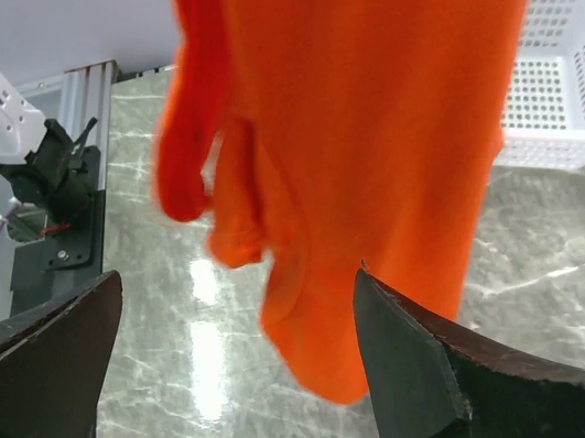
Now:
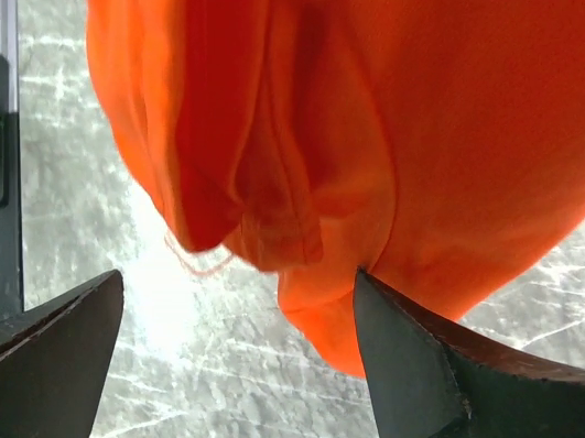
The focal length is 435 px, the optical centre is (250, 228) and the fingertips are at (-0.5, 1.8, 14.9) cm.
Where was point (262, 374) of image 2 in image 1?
[303, 418]
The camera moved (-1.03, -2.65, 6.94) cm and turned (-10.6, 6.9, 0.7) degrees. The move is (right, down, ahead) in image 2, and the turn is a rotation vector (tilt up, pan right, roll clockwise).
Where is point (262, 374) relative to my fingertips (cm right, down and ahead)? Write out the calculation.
Same point in image 1: (303, 418)
Lens distortion: small
Without the rotation = (303, 418) rotated by (10.6, -6.9, -0.7) degrees = (250, 327)
Disparity in y = 327 - 374 = -47 px
Pixels from centre = 327 - 228 = 99 px
Depth = (focal length · move down - pixels from centre · move ahead) / disparity = (435 · (-2.65) - 99 · 6.94) / (-47) = (-1152.75 - 687.06) / (-47) = -1839.81 / (-47) = 39.1 cm
Right of the camera = (x - centre x) · depth / focal length = (262 - 250) · 39.1 / 435 = 1.1 cm
Down from the camera = (y - centre y) · depth / focal length = (374 - 228) · 39.1 / 435 = 13.1 cm
Offset = (right, down, depth) - fingertips = (1.1, 13.1, 39.1) - (-0.5, 1.8, 14.9) = (1.6, 11.3, 24.2) cm
Would closing now pinch that exact spot? no
